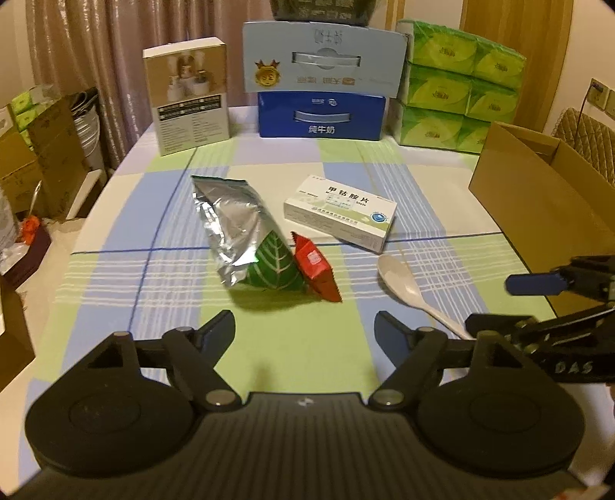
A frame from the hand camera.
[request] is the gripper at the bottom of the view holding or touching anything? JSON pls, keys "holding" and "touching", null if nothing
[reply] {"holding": null, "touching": null}
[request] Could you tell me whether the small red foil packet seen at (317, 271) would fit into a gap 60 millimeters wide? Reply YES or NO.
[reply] YES.
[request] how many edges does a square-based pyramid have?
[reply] A square-based pyramid has eight edges.
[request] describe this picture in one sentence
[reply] A black gripper faces a table with a checked cloth holding a silver and green packet, a small red packet, a white box and a white spoon, with more boxes and green packs at the back.
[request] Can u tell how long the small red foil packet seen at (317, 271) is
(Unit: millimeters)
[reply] ~77 millimeters.
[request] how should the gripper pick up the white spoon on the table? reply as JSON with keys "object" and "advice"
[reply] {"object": "white spoon", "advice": "Grip it across the handle with light force and lift it slowly."}
